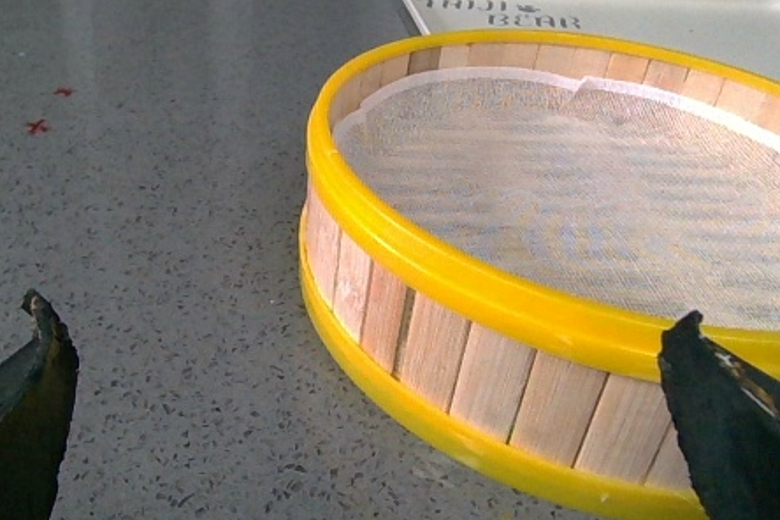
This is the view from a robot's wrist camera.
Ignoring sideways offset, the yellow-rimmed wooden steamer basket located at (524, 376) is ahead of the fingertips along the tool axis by 6 centimetres.
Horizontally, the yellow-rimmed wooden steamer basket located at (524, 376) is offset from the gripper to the right.
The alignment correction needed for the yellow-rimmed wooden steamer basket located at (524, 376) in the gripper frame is 5 centimetres to the right and 6 centimetres down.
